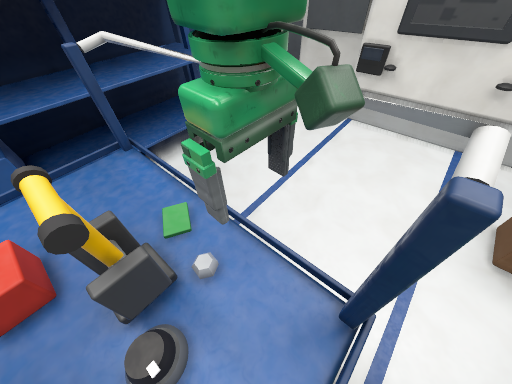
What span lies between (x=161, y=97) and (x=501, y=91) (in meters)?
3.678

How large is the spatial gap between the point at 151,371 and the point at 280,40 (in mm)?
553

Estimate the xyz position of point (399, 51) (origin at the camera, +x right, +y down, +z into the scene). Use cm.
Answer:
(154.3, -151.0, 229.1)

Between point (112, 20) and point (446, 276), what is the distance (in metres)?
3.639

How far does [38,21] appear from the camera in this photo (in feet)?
5.912

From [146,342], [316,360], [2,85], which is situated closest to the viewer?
[146,342]

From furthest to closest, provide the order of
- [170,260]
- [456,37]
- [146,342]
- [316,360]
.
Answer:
1. [456,37]
2. [170,260]
3. [316,360]
4. [146,342]

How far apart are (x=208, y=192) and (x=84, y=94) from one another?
2.032 metres

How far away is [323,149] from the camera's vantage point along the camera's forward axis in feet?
8.119

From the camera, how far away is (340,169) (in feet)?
7.290

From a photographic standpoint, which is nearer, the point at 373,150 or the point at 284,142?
the point at 284,142

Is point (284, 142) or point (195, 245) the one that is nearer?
point (284, 142)

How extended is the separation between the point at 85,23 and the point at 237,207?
2.260 meters

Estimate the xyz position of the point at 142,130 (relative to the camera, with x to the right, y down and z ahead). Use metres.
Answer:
(-1.271, -0.689, 2.387)

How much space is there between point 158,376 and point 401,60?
3.163m

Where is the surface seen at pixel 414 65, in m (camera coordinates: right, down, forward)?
(1.692, -1.351, 2.276)

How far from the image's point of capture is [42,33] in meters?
1.848

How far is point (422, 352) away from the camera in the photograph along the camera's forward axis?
1161 millimetres

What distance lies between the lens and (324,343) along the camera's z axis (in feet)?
1.629

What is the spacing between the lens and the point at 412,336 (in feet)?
3.977

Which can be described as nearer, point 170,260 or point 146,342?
point 146,342

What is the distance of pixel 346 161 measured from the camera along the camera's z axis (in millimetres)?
2308

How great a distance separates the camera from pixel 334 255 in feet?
5.145
